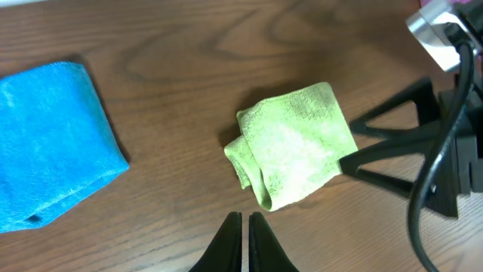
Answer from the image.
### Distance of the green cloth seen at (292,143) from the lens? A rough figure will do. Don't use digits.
Thirty centimetres

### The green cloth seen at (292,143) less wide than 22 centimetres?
Yes

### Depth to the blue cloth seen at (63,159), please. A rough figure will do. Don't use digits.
Twenty-four centimetres

